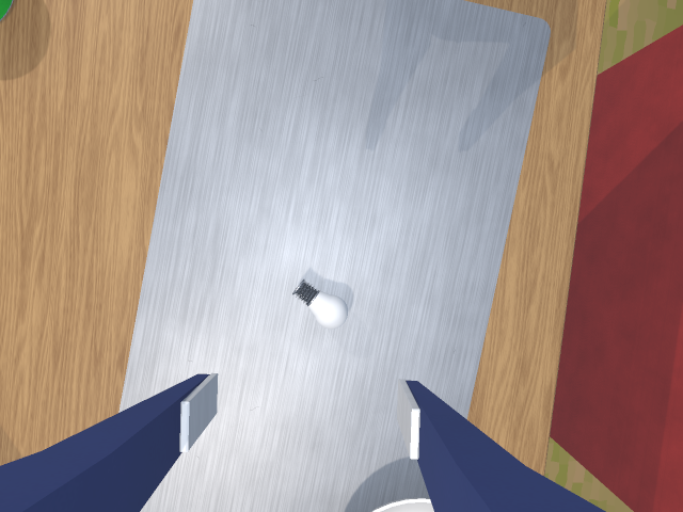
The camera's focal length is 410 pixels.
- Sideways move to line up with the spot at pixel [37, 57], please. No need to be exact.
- left by 240 mm
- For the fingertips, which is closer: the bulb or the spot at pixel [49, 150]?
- the bulb
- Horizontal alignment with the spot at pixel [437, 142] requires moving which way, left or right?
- right
